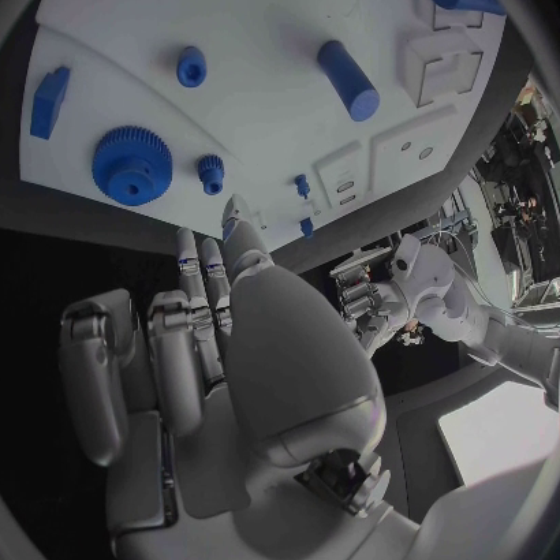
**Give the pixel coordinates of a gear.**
<131, 165>

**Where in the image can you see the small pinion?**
<212, 172>

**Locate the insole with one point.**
not in the image

